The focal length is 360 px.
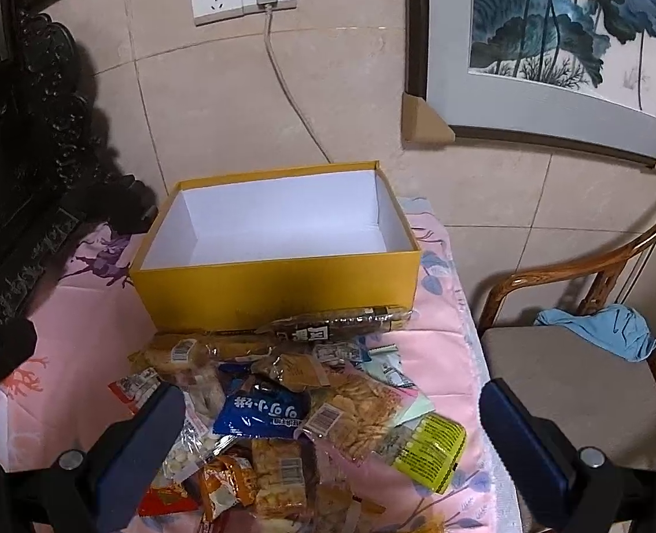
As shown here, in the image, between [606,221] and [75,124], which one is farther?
[606,221]

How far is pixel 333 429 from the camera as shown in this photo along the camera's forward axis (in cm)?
29.0

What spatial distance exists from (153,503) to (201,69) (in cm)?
63.3

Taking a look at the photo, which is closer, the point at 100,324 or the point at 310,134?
the point at 100,324

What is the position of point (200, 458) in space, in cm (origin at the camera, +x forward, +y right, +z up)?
(28.4, -12.1, -17.9)

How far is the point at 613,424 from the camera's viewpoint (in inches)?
19.80

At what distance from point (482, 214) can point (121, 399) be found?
727 millimetres

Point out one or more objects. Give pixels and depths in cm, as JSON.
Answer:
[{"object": "blue cloth", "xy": [604, 329], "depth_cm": 67.3}, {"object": "wooden chair", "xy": [598, 367], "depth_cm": 61.3}, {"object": "long dark packet", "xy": [338, 323], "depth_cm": 38.5}, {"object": "blue packet", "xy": [262, 413], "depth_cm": 31.7}]

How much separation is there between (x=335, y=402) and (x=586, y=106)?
0.679m

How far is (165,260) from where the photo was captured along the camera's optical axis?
0.456 metres

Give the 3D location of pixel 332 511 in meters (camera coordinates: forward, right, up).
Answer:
(0.254, 0.003, -0.210)

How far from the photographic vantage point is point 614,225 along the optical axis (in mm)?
708

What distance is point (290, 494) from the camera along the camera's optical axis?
0.265 m

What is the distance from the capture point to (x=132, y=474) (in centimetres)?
6.9

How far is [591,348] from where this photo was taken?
0.655 m

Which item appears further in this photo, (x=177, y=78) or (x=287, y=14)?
(x=177, y=78)

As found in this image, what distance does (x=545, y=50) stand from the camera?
0.448 metres

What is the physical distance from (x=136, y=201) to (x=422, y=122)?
21.09 inches
